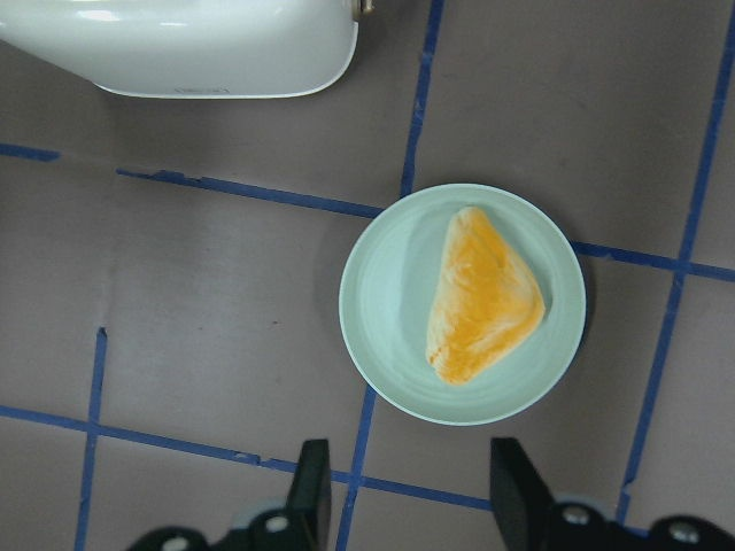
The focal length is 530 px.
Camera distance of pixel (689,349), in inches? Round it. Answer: 18 in
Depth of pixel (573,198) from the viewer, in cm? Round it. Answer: 44 cm
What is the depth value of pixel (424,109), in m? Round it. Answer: 0.44 m
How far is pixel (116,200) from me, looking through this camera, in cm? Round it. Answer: 46 cm
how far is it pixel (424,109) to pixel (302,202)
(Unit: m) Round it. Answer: 0.13 m
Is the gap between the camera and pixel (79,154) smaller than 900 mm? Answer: yes
